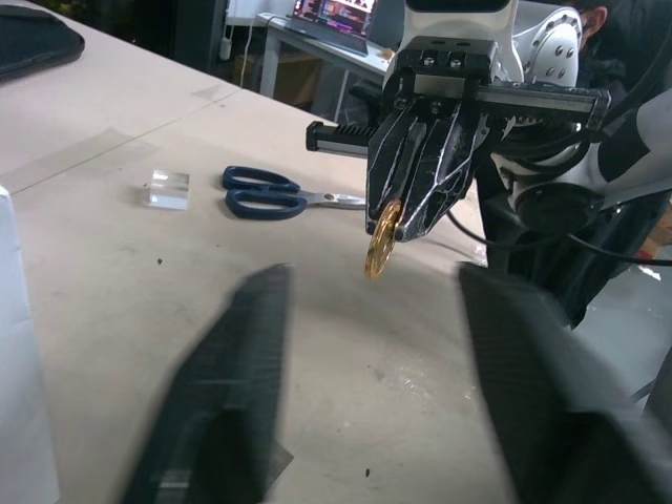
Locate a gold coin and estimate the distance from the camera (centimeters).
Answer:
[382,237], 11.2 centimeters

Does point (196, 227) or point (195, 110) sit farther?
point (195, 110)

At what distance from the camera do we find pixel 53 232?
283 mm

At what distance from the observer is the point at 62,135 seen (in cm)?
38.3

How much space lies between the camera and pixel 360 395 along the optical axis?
252 millimetres

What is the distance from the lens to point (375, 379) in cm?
26.5

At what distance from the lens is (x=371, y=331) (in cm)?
29.9

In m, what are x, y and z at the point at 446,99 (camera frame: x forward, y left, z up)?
(0.162, -0.044, 0.060)

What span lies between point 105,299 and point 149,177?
0.156 m

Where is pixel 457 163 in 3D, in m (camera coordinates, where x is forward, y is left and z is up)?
(0.148, -0.044, 0.032)

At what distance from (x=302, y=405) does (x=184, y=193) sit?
0.205m

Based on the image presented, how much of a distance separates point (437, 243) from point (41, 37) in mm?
512

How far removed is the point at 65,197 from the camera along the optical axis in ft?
1.034

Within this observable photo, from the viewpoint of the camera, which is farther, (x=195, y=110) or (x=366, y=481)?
(x=195, y=110)

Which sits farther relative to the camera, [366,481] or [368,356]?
[368,356]

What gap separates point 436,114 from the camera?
16.0 cm

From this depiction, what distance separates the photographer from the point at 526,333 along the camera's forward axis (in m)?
0.072

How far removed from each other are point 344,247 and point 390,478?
20.2cm
